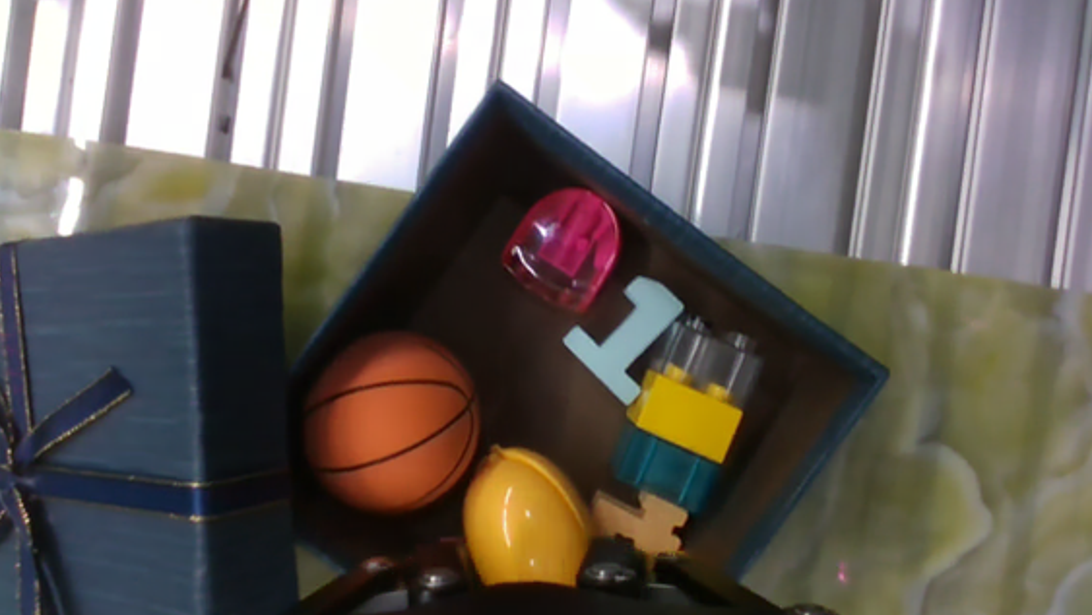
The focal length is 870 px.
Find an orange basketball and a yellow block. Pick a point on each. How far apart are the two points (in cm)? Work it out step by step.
Orange basketball: pixel (392, 418), depth ~ 27.3 cm
Yellow block: pixel (685, 416), depth ~ 30.1 cm
Difference in the image plane ~ 9.6 cm
Depth difference = 30.1 - 27.3 = 2.8 cm
Straight-line distance = sqrt(difference in the image plane**2 + depth difference**2) = sqrt(9.6**2 + 2.8**2) = 10.0 cm
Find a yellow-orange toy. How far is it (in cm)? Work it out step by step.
Pixel: (526, 515)
Edge pixels: (464, 516), (588, 516)
Apparent span = 588 - 464 = 124 px
Physical span ~ 4.3 cm
Depth = focal length * physical span / apparent span = 870 * 4.3 / 124 = 30.2 cm
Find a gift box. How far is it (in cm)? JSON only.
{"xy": [103, 513], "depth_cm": 25.0}
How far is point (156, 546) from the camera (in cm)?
24.0
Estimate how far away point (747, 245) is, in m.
0.334
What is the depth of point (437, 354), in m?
0.289
